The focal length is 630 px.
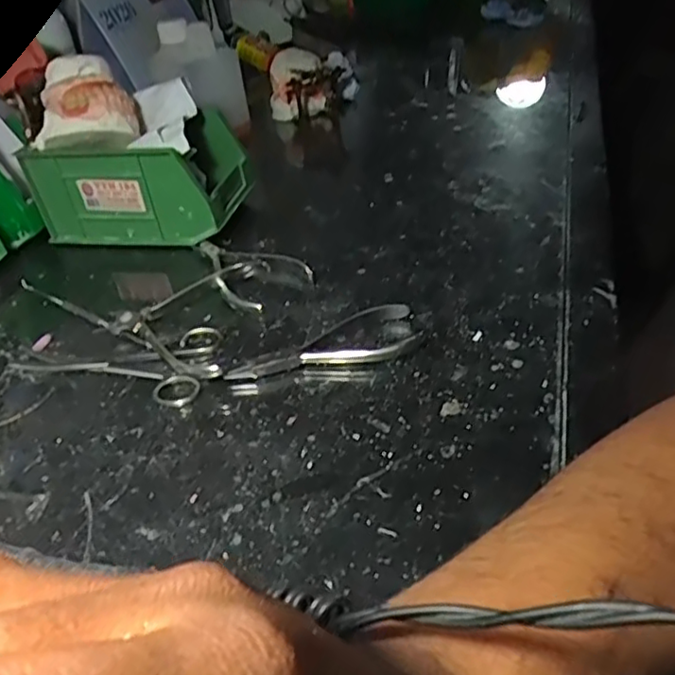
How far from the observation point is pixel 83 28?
2.646 feet

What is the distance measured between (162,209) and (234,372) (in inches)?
8.11

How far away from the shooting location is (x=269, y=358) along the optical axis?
1.297 ft

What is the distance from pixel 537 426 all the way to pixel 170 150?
0.345 m

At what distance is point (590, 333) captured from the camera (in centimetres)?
40.1

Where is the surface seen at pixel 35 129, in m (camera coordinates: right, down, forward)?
(-0.254, -0.175, 0.532)

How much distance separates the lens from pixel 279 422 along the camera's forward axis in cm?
36.5

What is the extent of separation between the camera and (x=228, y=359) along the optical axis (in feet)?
1.357

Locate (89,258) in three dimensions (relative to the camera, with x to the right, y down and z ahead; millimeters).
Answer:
(-230, -73, 587)

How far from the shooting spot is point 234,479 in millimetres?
335

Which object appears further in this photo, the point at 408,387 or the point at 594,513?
the point at 408,387

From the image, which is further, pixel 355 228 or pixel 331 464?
pixel 355 228

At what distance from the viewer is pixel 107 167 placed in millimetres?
525

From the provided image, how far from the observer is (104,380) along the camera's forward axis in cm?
41.3

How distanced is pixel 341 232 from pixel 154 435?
0.243 metres

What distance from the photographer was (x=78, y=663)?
82 millimetres

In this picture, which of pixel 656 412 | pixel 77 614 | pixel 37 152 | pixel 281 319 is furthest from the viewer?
pixel 37 152

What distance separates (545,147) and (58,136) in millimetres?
447

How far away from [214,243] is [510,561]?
40.3 centimetres

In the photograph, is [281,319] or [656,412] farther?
[281,319]

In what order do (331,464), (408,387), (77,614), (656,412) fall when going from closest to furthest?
(77,614) < (656,412) < (331,464) < (408,387)

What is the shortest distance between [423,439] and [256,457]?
9.1cm

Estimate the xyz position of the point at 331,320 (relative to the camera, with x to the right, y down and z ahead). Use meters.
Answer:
(-0.004, -0.012, 0.436)
